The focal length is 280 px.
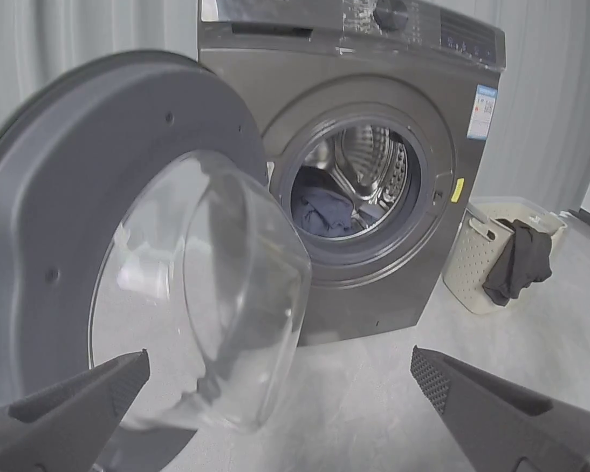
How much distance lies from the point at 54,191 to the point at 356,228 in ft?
2.229

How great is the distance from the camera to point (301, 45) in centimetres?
36.9

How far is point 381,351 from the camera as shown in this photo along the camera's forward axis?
786 millimetres

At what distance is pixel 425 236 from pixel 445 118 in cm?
27.8

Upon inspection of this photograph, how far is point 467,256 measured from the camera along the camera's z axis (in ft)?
2.986

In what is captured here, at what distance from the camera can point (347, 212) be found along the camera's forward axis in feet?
2.433

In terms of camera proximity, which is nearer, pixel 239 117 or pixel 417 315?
pixel 239 117

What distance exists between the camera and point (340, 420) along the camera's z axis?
1.986 feet

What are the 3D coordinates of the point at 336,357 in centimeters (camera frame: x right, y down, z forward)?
(12.0, 34.4, 76.1)

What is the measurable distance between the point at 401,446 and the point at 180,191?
0.713 m

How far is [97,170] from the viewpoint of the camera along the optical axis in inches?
5.10

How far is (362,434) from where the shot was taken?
1.888 ft

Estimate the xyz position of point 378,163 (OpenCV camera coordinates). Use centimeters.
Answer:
(26.6, -22.7, 85.4)

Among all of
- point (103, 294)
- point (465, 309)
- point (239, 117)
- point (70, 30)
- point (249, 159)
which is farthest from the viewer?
point (465, 309)

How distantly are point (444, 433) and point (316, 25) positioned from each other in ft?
2.928

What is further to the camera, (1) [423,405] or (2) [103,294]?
(1) [423,405]

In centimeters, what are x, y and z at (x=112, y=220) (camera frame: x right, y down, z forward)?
(-11.1, -0.8, 15.0)

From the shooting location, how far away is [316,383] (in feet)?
2.258

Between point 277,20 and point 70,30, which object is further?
point 70,30

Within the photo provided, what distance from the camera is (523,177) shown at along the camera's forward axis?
4.703 ft

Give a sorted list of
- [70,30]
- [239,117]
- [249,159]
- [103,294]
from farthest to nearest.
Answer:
[70,30] → [249,159] → [239,117] → [103,294]

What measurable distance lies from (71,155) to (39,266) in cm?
5.8

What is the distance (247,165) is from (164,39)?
0.741 metres
